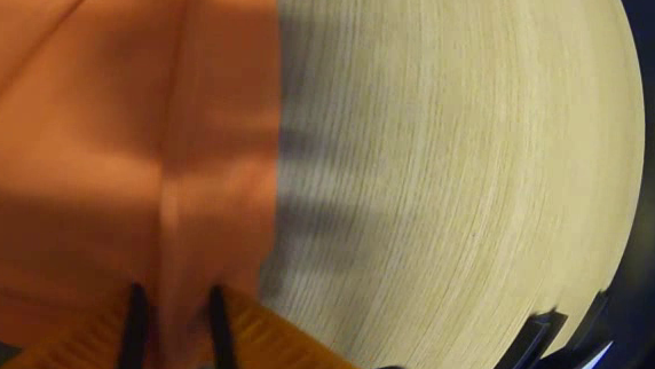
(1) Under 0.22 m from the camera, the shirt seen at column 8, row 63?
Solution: Yes.
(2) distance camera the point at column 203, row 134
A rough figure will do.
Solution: 0.13 m.
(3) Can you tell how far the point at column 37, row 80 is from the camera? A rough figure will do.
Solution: 0.10 m.
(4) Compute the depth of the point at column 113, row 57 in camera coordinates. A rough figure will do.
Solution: 0.11 m.
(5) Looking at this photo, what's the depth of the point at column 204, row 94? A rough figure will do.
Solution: 0.13 m.
